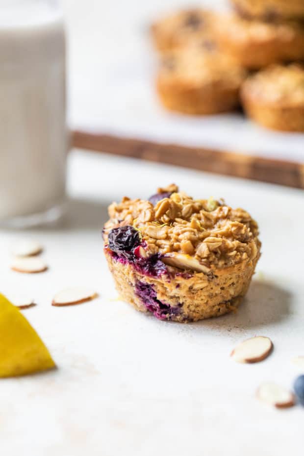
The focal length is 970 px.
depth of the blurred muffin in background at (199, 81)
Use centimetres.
72.1

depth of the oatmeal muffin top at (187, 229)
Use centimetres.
43.3

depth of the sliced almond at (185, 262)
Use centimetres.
42.3

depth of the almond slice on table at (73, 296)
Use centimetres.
46.4

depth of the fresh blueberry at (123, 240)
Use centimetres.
43.4

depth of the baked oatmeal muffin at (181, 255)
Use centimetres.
42.2

